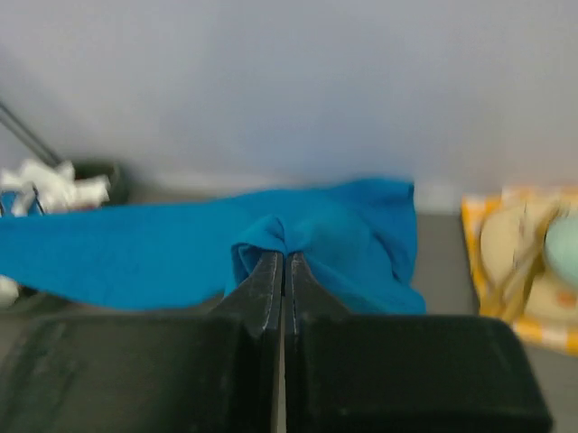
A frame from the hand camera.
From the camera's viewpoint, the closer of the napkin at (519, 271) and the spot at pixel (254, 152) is the napkin at (519, 271).
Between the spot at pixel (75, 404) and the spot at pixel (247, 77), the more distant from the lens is the spot at pixel (247, 77).
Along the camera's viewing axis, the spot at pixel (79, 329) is 3.4 cm out.
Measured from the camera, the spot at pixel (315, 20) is 41.5 cm away.
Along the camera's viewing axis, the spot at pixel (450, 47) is 39.8 cm out.
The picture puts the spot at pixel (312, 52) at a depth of 44.9 cm.
